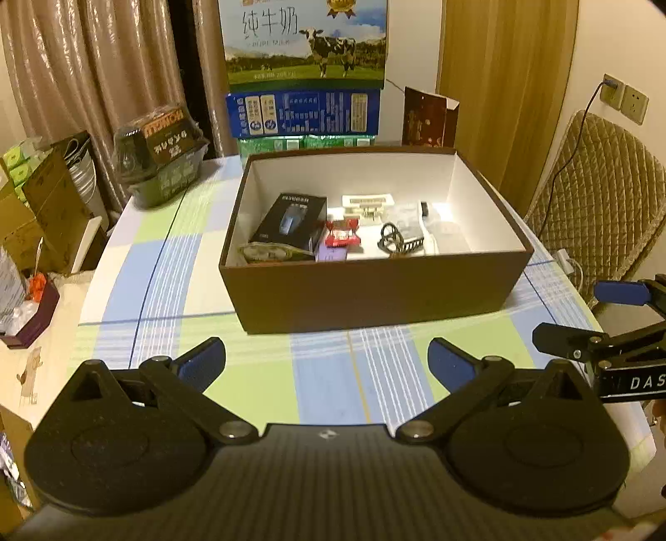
- distance to the checked table at pixel column 137, row 266 minus distance to the brown box at pixel column 375, row 291: 13.3 cm
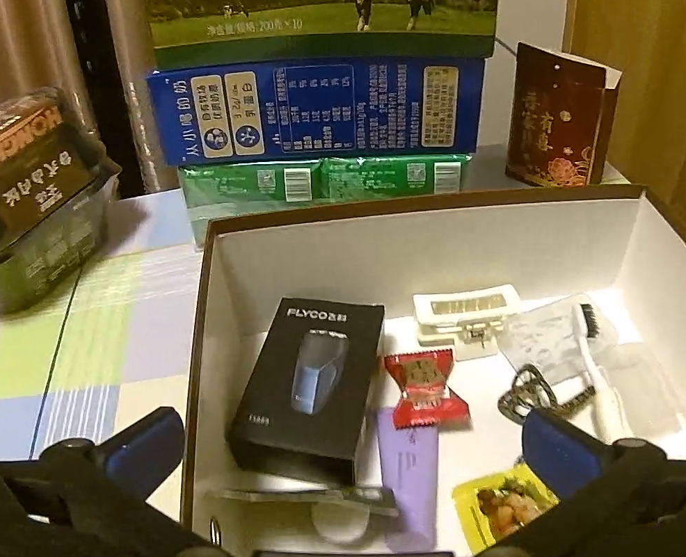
- distance to the table at pixel column 37, row 343 minus distance to the spot at column 292, row 399: 10.1 cm
